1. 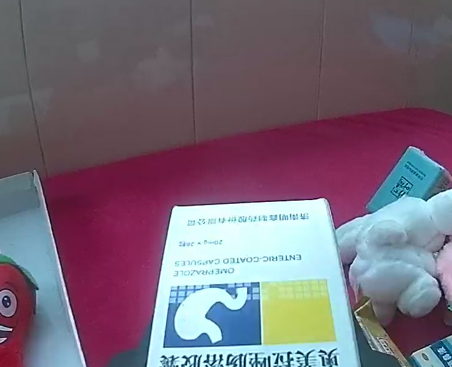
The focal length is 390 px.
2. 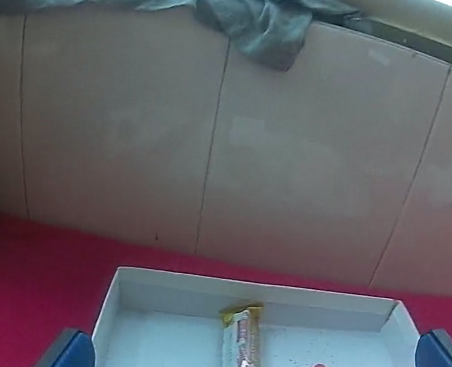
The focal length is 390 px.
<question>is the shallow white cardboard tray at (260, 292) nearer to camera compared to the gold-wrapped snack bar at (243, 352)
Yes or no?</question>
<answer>no</answer>
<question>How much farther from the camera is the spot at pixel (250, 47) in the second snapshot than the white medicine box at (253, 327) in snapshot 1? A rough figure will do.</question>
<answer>20cm</answer>
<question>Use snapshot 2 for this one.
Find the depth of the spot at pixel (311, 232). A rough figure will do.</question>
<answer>38cm</answer>
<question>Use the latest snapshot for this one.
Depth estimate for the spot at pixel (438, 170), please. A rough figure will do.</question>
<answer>34cm</answer>
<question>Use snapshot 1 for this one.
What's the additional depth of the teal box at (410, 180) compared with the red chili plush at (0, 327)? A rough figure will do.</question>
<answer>11cm</answer>
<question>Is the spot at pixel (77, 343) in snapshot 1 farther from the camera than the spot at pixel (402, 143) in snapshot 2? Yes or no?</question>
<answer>no</answer>
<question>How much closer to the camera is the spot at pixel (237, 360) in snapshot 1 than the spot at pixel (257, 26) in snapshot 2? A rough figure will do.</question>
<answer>21cm</answer>
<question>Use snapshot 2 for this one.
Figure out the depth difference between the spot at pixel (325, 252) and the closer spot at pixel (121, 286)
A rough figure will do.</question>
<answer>9cm</answer>
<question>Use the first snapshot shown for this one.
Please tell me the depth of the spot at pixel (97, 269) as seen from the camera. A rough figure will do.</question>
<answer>29cm</answer>
